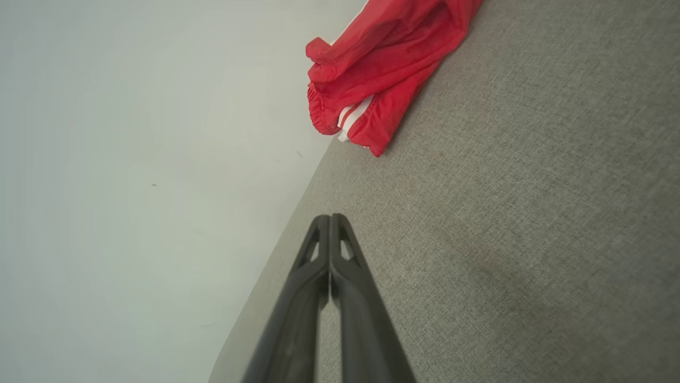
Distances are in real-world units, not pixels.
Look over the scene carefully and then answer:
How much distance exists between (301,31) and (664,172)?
481 mm

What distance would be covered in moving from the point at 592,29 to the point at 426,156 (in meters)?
0.103

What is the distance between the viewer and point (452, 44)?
20.4 cm

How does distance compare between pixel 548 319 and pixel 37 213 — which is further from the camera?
pixel 37 213

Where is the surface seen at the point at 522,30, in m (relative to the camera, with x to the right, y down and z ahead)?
(0.106, -0.093, 0.165)

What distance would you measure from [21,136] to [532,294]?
0.724m

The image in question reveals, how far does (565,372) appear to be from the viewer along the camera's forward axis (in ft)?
0.343

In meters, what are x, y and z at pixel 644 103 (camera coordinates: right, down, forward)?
(0.118, -0.034, 0.107)

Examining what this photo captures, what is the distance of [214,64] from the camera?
1.538 ft

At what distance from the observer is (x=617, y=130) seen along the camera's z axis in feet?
0.368

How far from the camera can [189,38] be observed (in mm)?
445

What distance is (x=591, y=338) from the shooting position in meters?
0.101

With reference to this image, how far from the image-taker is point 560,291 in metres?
0.114

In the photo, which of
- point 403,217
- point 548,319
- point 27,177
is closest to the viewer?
point 548,319

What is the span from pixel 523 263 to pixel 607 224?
3.5cm

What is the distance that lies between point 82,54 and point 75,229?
0.336m

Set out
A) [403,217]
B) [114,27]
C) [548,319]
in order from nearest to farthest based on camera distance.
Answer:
[548,319], [403,217], [114,27]

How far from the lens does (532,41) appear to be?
6.19 inches

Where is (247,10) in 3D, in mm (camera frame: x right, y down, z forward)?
(-142, -277, 439)

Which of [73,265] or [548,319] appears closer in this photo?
[548,319]

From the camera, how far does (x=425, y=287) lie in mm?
167

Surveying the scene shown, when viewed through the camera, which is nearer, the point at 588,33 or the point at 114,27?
the point at 588,33

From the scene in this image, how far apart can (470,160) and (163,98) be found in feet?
1.650
